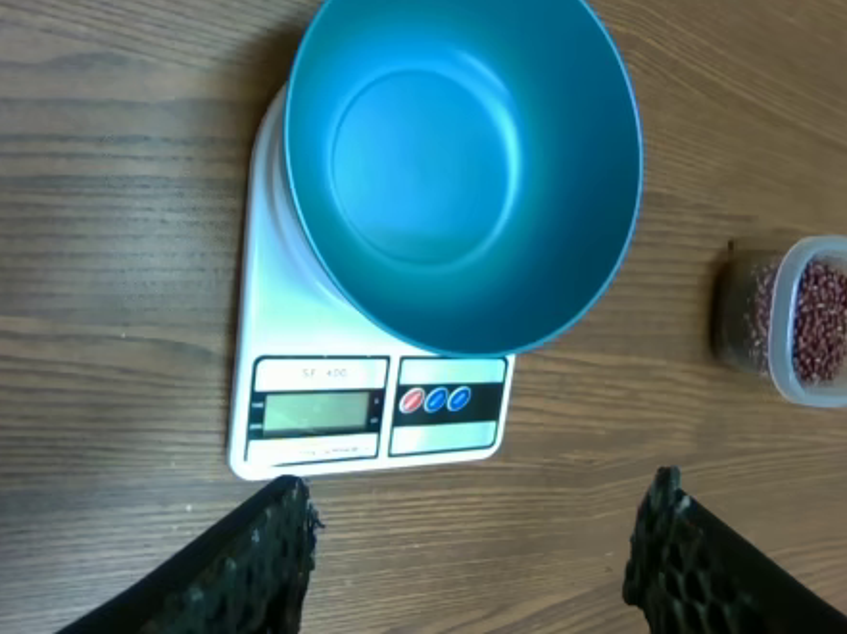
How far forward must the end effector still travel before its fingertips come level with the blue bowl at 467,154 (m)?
0.242 m.
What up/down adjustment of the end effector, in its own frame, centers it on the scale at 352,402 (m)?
Down by 0.117 m.
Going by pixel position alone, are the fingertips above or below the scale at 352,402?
Below.
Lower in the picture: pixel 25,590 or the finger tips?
Pixel 25,590.
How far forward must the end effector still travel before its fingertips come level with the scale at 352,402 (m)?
0.186 m.
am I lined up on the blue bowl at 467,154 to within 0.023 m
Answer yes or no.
Yes.
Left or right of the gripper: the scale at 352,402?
Left.
